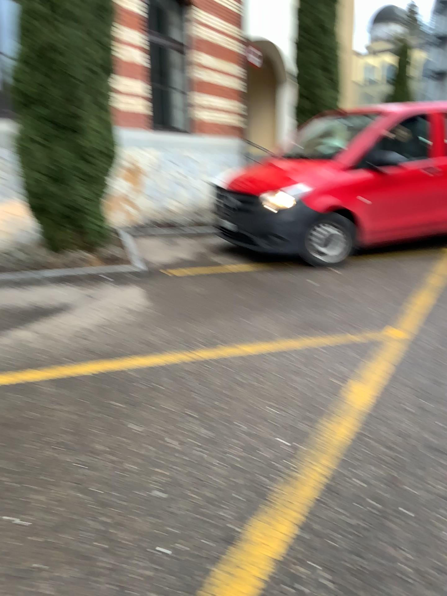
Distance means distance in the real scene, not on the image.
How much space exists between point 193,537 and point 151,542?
148 mm

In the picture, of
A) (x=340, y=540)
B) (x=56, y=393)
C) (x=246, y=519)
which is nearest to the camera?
(x=340, y=540)

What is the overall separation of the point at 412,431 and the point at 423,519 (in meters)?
0.68

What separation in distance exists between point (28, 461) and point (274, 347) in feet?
5.49

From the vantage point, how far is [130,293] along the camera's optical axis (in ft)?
15.5

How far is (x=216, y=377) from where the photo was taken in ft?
9.79

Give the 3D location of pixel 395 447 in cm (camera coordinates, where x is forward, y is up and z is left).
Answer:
(236, -75, -83)

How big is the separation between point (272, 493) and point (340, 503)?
27 centimetres

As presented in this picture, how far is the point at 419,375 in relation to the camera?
10.6 feet

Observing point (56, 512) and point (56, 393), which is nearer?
point (56, 512)

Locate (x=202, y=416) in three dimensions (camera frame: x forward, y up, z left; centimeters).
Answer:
(258, -66, 10)

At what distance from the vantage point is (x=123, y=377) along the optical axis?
2984 millimetres

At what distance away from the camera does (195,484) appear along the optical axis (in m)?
2.07

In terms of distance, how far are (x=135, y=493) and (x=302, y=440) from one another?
2.76 ft

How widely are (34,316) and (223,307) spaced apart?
1548 millimetres

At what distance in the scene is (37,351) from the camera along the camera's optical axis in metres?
3.54

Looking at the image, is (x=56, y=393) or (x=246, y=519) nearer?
(x=246, y=519)

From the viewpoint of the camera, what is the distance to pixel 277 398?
2.75 m

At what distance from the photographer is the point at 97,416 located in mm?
2576

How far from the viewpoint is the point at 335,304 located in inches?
171

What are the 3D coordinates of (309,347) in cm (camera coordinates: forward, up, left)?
(331, -37, -59)

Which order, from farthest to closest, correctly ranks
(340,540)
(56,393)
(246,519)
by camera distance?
1. (56,393)
2. (246,519)
3. (340,540)
